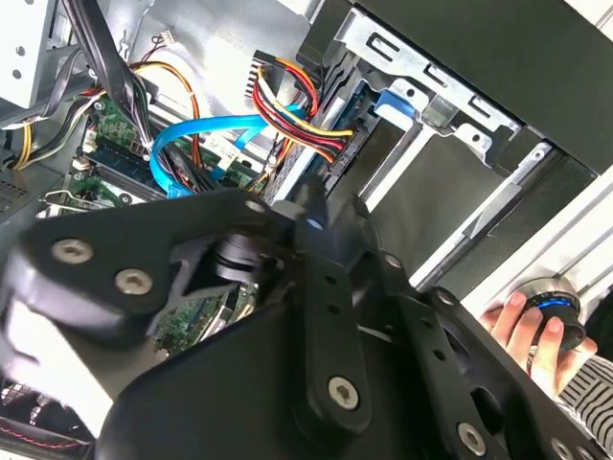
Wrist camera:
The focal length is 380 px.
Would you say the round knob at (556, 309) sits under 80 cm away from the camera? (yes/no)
Yes.
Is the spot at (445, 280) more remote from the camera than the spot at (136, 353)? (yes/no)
Yes.
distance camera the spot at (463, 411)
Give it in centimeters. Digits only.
7.0
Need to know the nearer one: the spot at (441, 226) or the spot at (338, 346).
spot at (338, 346)
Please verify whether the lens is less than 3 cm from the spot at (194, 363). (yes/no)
No.
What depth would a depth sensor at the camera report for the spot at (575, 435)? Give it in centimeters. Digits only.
8.2
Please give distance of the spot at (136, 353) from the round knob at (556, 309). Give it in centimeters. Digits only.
43.4
